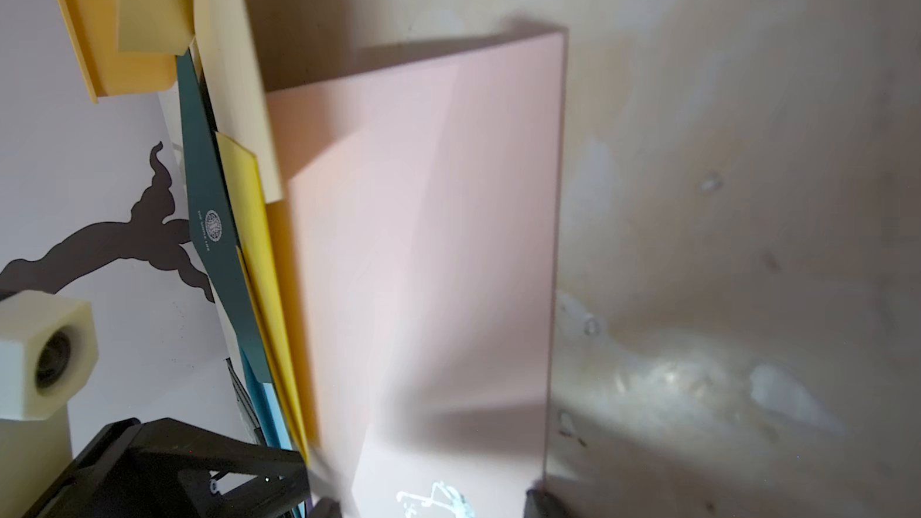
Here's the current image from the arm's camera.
What's the sideways correction so the jaws line up with the pink envelope at (423, 259) (cm)?

Left 0.4 centimetres

How far in the gripper's pointing direction does the pink envelope at (423, 259) lie beyond the fingertips?
a) 2.9 centimetres
b) 1.4 centimetres

a

up/down in my cam frame to face the pink envelope at (423, 259)
a) up
b) down

a

